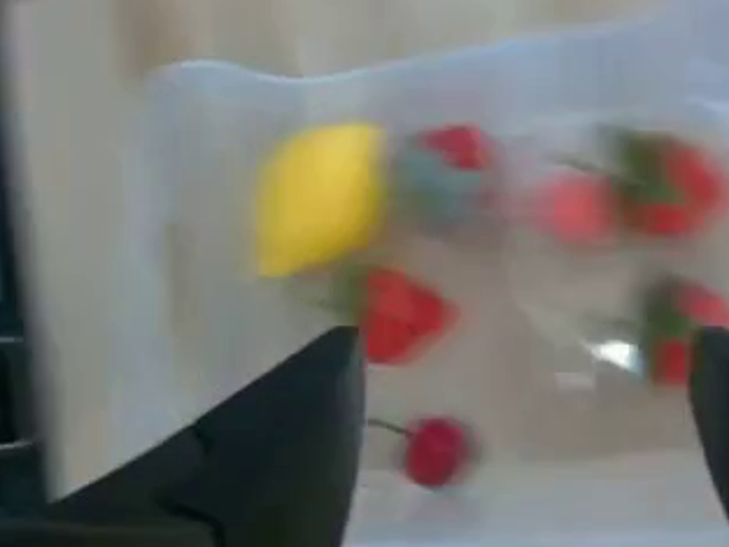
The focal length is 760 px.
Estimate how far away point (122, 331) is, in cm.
31.0
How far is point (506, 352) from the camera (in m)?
0.264
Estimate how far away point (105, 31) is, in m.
0.344
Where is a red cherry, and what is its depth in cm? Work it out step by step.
Pixel: (436, 457)
Endpoints: (437, 417), (437, 485)
Size in pixels = 485 - 417 = 68 px
Actual size ≈ 2.2 cm
Distance from the camera = focal length × actual size / size in pixels = 760 × 2.2 / 68 = 24.6 cm
